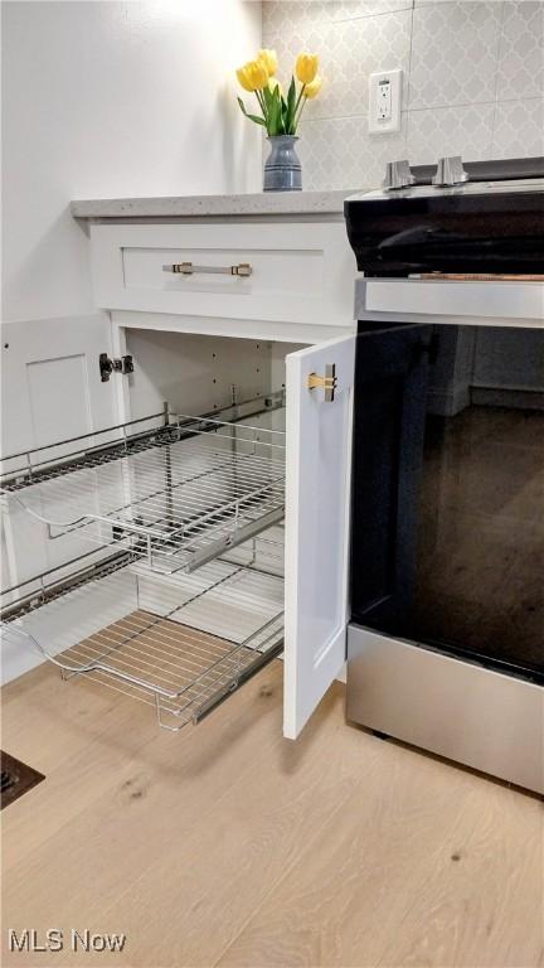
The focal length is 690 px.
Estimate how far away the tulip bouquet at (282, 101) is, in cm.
167.1
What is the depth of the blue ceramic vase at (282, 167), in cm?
165.0
